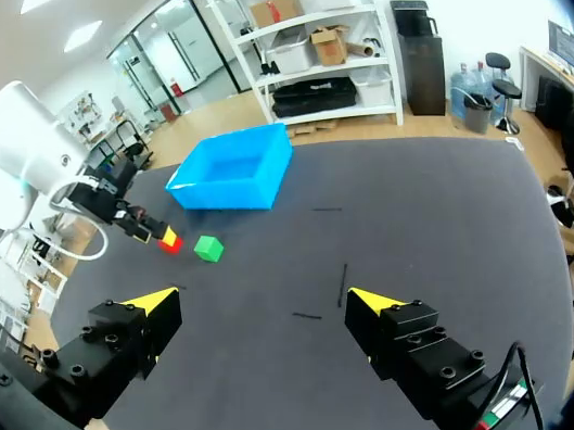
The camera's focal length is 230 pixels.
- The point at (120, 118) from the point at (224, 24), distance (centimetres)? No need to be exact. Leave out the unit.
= 345
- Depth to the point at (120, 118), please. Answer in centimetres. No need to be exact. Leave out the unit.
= 332
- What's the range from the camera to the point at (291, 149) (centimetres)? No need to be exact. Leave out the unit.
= 46
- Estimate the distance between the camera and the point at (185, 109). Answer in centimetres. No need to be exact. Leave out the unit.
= 371
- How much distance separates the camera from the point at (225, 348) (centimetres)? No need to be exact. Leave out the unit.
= 25
